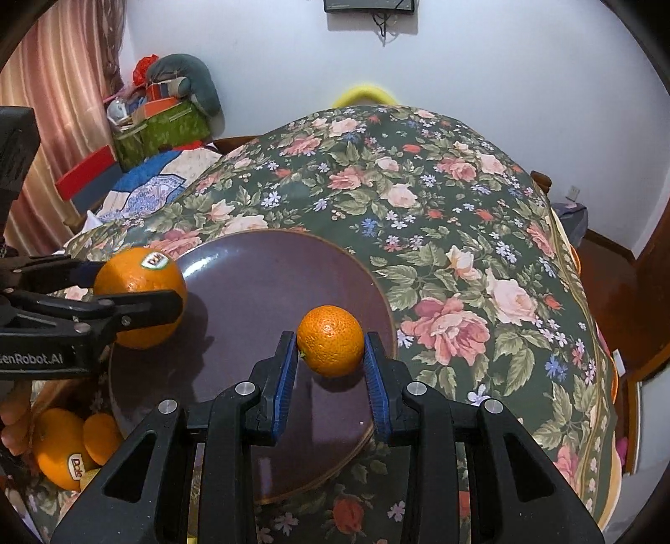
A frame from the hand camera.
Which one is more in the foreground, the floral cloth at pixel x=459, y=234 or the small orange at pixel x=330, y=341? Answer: the small orange
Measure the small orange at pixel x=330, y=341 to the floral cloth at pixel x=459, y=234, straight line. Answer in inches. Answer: 7.4 inches
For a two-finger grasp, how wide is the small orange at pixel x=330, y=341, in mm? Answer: 30 millimeters
